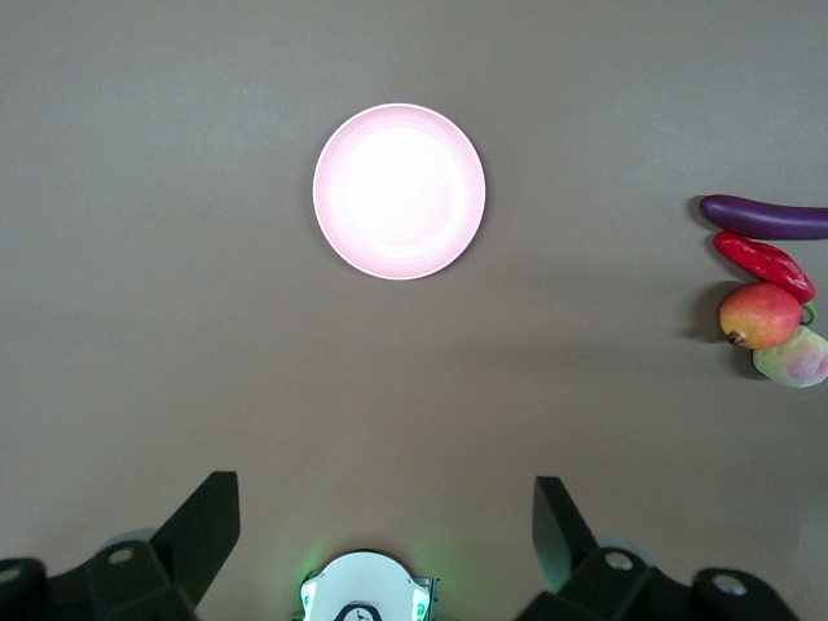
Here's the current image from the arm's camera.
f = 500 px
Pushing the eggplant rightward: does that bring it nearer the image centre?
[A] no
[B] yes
[A] no

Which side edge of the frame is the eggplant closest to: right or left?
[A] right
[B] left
[A] right

